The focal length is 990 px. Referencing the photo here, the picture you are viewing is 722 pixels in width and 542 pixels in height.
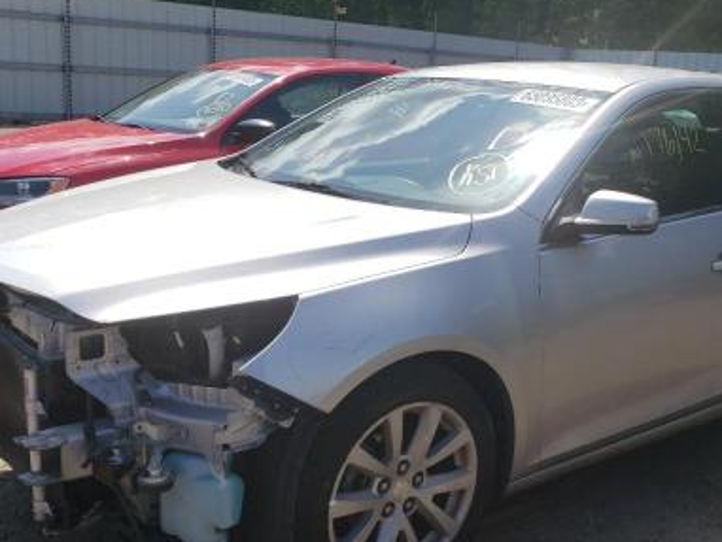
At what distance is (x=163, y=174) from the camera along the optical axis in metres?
4.30

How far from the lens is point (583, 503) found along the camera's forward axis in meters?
3.95

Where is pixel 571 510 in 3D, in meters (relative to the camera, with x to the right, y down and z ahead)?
(0.84, 0.96, 3.87)

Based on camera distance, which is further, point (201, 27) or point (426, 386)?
point (201, 27)

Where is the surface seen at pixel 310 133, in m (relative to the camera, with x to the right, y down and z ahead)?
(-0.21, -0.60, 4.39)

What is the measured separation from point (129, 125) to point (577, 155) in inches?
187

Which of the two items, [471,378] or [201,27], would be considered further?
[201,27]

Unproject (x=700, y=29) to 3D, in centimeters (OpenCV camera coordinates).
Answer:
(1577, -1126, 4563)

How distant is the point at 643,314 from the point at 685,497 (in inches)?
38.8

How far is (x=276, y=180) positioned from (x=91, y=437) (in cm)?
140

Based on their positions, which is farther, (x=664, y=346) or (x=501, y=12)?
(x=501, y=12)

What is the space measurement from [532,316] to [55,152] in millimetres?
4383

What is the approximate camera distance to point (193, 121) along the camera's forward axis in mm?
7230

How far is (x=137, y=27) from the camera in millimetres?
21614

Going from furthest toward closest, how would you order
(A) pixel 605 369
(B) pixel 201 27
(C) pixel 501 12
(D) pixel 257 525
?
(C) pixel 501 12
(B) pixel 201 27
(A) pixel 605 369
(D) pixel 257 525

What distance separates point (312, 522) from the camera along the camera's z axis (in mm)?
2819

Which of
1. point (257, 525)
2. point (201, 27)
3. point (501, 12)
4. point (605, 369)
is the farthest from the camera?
point (501, 12)

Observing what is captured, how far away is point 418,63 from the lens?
1052 inches

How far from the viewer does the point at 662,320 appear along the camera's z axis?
359 centimetres

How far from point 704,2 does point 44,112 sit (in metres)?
34.0

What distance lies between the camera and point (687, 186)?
386cm

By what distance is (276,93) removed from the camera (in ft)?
24.3

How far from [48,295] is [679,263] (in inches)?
87.5
